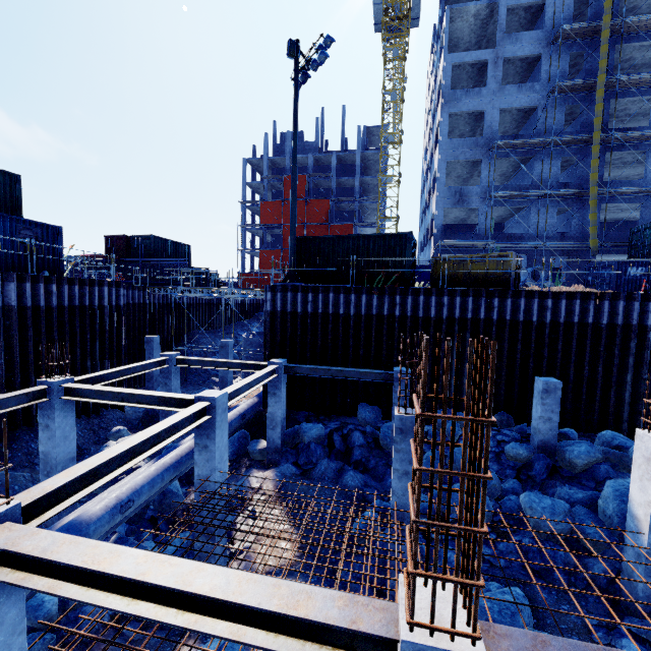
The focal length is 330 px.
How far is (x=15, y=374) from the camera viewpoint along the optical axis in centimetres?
1238

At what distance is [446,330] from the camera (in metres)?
14.1

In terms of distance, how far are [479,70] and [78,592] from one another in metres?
39.7

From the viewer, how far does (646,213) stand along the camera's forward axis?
25531 millimetres

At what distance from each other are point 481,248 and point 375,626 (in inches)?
1171

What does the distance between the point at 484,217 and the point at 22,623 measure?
32219 mm

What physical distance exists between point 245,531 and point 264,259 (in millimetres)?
51921

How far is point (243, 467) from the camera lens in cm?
1364

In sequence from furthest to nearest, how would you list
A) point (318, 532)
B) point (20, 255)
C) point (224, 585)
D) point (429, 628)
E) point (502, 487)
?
point (20, 255), point (502, 487), point (318, 532), point (224, 585), point (429, 628)

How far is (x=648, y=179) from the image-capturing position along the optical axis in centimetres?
2536

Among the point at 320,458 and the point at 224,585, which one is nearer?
the point at 224,585

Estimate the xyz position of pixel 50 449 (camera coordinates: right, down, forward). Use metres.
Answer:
(-7.90, 3.55, 9.35)

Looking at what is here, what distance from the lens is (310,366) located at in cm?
1307

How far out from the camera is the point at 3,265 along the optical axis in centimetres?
1396

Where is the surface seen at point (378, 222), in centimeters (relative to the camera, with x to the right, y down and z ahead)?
(692, -1337, 4216)

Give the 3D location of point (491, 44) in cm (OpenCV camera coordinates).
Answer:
(1589, -2687, 3109)

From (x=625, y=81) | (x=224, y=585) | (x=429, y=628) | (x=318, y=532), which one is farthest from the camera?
(x=625, y=81)

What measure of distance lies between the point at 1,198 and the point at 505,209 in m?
35.4

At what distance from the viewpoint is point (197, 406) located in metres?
7.90

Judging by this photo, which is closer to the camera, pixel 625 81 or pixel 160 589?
pixel 160 589

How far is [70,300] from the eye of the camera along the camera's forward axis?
14.5 meters

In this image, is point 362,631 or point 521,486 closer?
point 362,631

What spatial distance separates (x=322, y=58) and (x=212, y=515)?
18.3m
